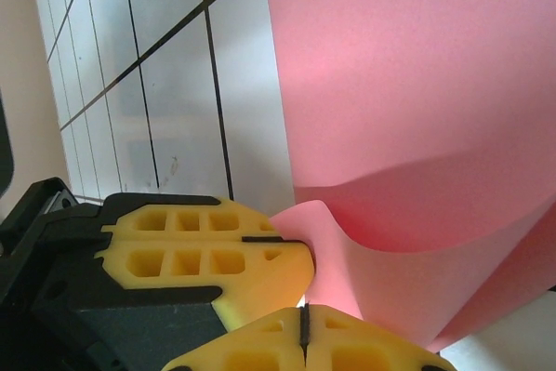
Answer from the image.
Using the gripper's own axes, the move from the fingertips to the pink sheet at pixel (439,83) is 1 inch right, 2 inches up and 1 inch forward.
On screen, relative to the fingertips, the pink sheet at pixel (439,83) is higher.
